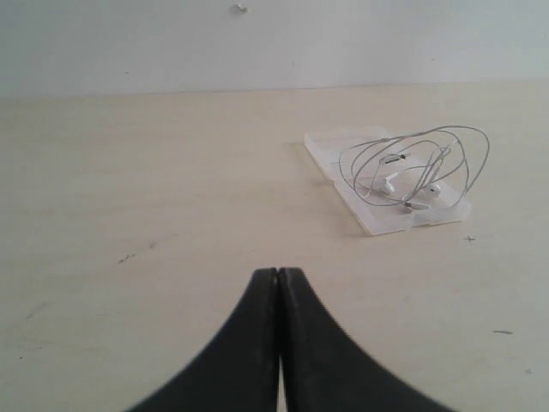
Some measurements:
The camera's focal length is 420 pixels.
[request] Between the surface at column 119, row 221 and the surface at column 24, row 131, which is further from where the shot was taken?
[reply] surface at column 24, row 131
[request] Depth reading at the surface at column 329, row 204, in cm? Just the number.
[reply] 44.2
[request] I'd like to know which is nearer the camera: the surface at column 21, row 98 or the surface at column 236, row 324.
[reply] surface at column 236, row 324
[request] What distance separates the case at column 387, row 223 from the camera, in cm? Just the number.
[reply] 42.0
